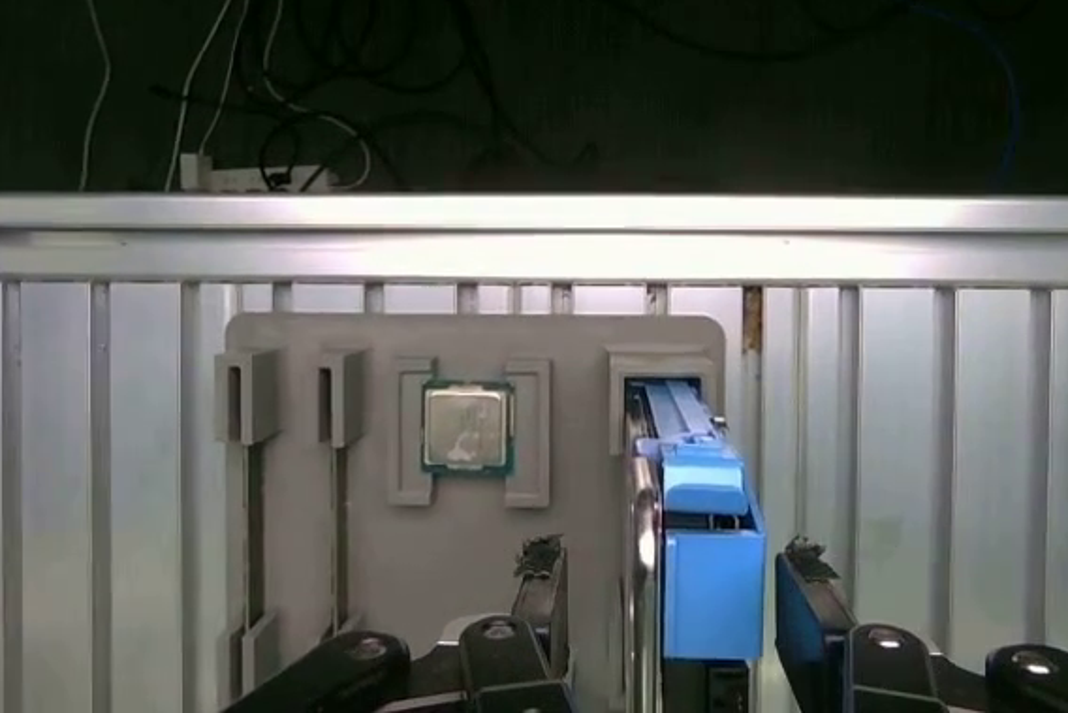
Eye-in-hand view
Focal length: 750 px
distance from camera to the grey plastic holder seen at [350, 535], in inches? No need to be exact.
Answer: 12 in
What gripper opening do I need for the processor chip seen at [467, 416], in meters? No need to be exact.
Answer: 0.04 m
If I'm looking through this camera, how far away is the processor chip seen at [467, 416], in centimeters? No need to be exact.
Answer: 29 cm
